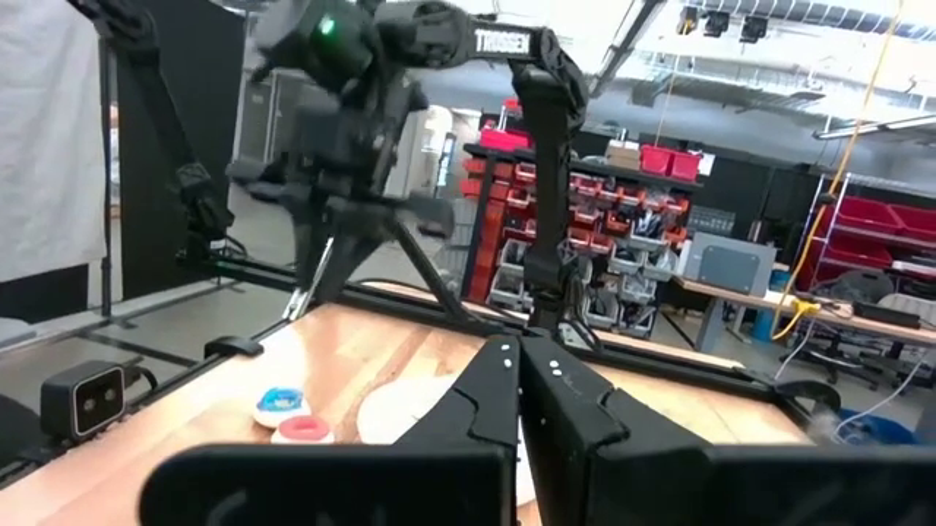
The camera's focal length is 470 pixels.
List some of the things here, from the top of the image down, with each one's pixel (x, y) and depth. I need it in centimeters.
- cardboard box: [614, 148], 224.3 cm
- white curtain: [51, 157], 208.9 cm
- red storage bin: [654, 159], 215.6 cm
- cardboard box: [632, 164], 217.0 cm
- red storage bin: [683, 165], 213.5 cm
- red storage bin: [854, 212], 352.4 cm
- red storage bin: [862, 253], 348.3 cm
- gray metal box: [727, 263], 213.1 cm
- black camera: [81, 401], 35.3 cm
- blue and white donut: [277, 405], 43.3 cm
- white round plate: [391, 409], 48.4 cm

